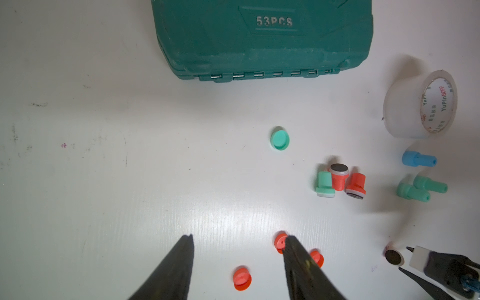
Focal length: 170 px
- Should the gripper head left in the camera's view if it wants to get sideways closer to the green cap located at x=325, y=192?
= no
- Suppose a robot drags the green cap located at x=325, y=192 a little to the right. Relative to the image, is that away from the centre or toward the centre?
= away from the centre
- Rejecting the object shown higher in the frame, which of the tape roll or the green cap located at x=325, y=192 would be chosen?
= the green cap
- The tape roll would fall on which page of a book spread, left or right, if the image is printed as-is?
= right
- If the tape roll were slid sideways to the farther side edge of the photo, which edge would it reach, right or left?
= left
